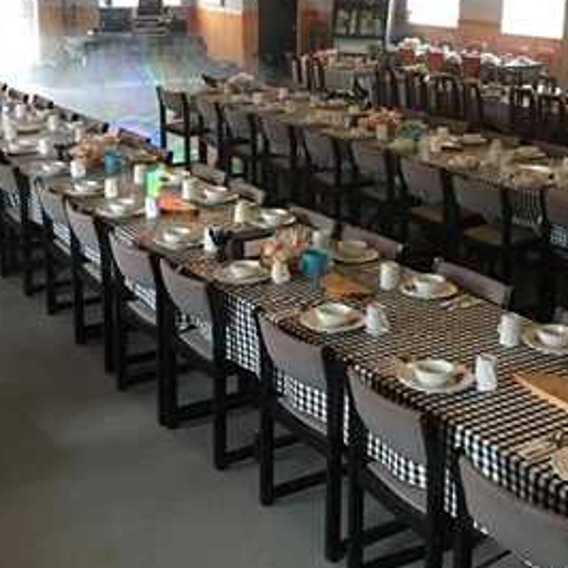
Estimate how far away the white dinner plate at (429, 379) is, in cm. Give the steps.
Edges: (395, 376), (472, 376)
True size ≈ 27.6 cm
Apparent size = 472 - 395 = 77 px
Focal length ≈ 970 px
Distance from the camera = focal length * true size / apparent size = 970 * 27.6 / 77 = 347.7 cm
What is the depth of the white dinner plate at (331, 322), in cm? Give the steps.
Edges: (298, 320), (363, 322)
True size ≈ 26.8 cm
Apparent size = sqrt((363 - 298)^2 + (322 - 320)^2) = 65 px
Distance from the camera = focal length * true size / apparent size = 970 * 26.8 / 65 = 399.9 cm
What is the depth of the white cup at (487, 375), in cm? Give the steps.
Edges: (484, 352), (487, 392)
True size ≈ 14.2 cm
Apparent size = sqrt((487 - 484)^2 + (392 - 352)^2) = 40 px
Distance from the camera = focal length * true size / apparent size = 970 * 14.2 / 40 = 344.4 cm
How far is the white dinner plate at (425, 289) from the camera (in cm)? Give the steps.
Edges: (399, 291), (458, 291)
True size ≈ 26.2 cm
Apparent size = 458 - 399 = 59 px
Distance from the camera = focal length * true size / apparent size = 970 * 26.2 / 59 = 430.7 cm
